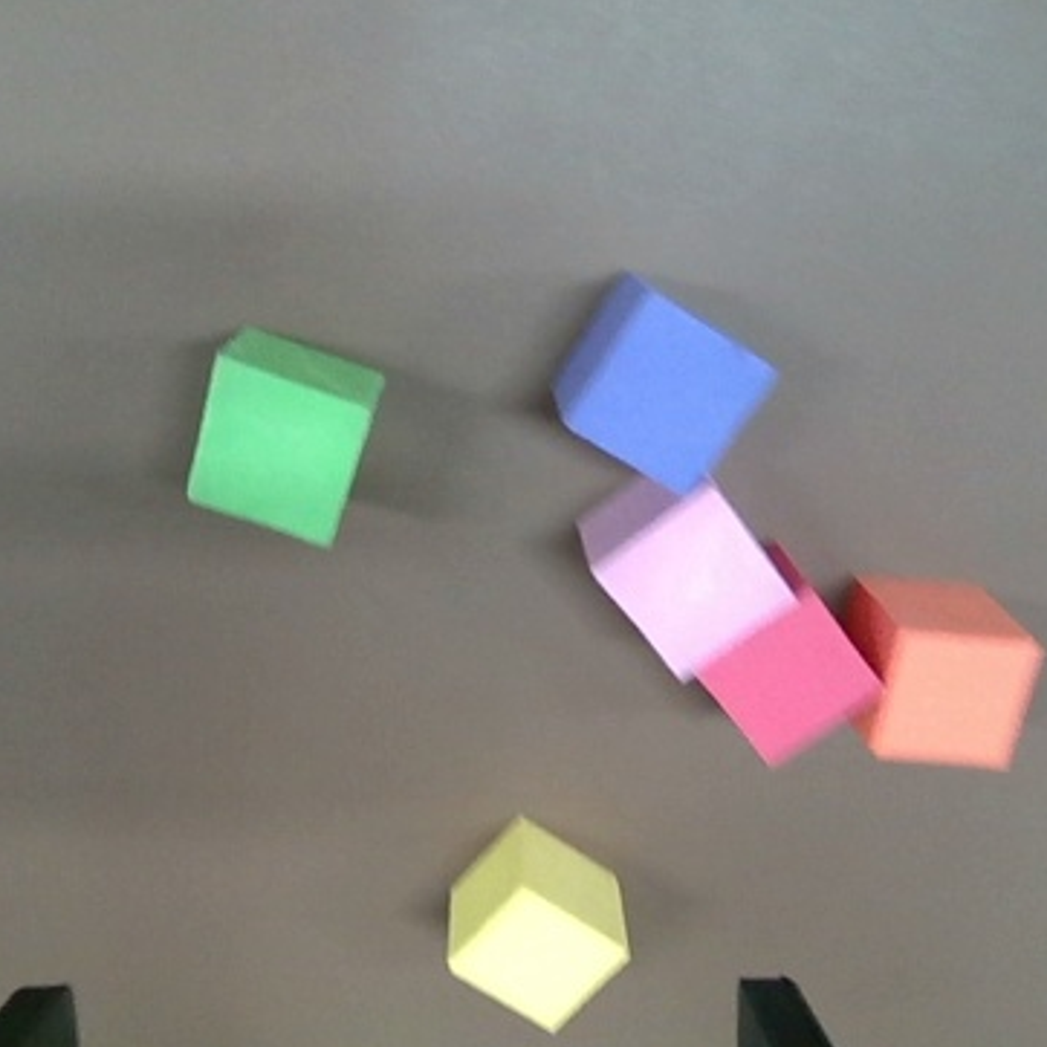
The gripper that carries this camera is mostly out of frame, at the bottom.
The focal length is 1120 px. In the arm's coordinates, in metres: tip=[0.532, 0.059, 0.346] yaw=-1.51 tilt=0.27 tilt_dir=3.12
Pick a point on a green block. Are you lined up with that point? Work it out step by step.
Green block: pixel (287, 420)
Spot straight below the gripper: (466, 422)
Gap right in the picture: about -0.066 m
Gap up in the picture: about 0.017 m
Picture right, in the arm's axes = (cos(yaw), sin(yaw)) = (cos(-1.51), sin(-1.51)) = (0.061, -0.998)
Picture up, in the arm's axes = (-sin(yaw), cos(yaw)) = (0.998, 0.061)
Move = gap right * picture right + gap up * picture up = -0.066 * (0.061, -0.998) + 0.017 * (0.998, 0.061) = (0.013, 0.067) m
New position = tip + move = (0.532, 0.059) + (0.013, 0.067) = (0.545, 0.126) m
Distance to move = sqrt(0.013^2 + 0.067^2) = 0.068 m
Lined up (within 0.02 m)? 0.068 >= 0.02, so no
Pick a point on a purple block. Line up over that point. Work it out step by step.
Purple block: pixel (655, 386)
Spot straight below the gripper: (466, 422)
Gap right in the picture: about 0.073 m
Gap up in the picture: about 0.029 m
Picture right, in the arm's axes = (cos(yaw), sin(yaw)) = (cos(-1.51), sin(-1.51)) = (0.061, -0.998)
Picture up, in the arm's axes = (-sin(yaw), cos(yaw)) = (0.998, 0.061)
Move = gap right * picture right + gap up * picture up = 0.073 * (0.061, -0.998) + 0.029 * (0.998, 0.061) = (0.033, -0.071) m
New position = tip + move = (0.532, 0.059) + (0.033, -0.071) = (0.565, -0.012) m
Distance to move = sqrt(0.033^2 + (-0.071)^2) = 0.078 m
Lined up before moving (within 0.02 m)? 0.078 >= 0.02, so no
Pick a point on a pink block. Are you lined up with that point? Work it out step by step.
Pink block: pixel (681, 559)
Spot straight below the gripper: (466, 422)
Gap right in the picture: about 0.087 m
Gap up in the picture: about -0.041 m
Picture right, in the arm's axes = (cos(yaw), sin(yaw)) = (cos(-1.51), sin(-1.51)) = (0.061, -0.998)
Picture up, in the arm's axes = (-sin(yaw), cos(yaw)) = (0.998, 0.061)
Move = gap right * picture right + gap up * picture up = 0.087 * (0.061, -0.998) + (-0.041) * (0.998, 0.061) = (-0.036, -0.089) m
New position = tip + move = (0.532, 0.059) + (-0.036, -0.089) = (0.496, -0.030) m
Distance to move = sqrt((-0.036)^2 + (-0.089)^2) = 0.096 m
Lined up (within 0.02 m)? 0.096 >= 0.02, so no
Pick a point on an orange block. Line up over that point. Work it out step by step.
Orange block: pixel (950, 652)
Spot straight below the gripper: (466, 422)
Gap right in the picture: about 0.201 m
Gap up in the picture: about -0.085 m
Picture right, in the arm's axes = (cos(yaw), sin(yaw)) = (cos(-1.51), sin(-1.51)) = (0.061, -0.998)
Picture up, in the arm's axes = (-sin(yaw), cos(yaw)) = (0.998, 0.061)
Move = gap right * picture right + gap up * picture up = 0.201 * (0.061, -0.998) + (-0.085) * (0.998, 0.061) = (-0.073, -0.206) m
New position = tip + move = (0.532, 0.059) + (-0.073, -0.206) = (0.459, -0.147) m
Distance to move = sqrt((-0.073)^2 + (-0.206)^2) = 0.219 m
Lined up before moving (within 0.02 m)? 0.219 >= 0.02, so no
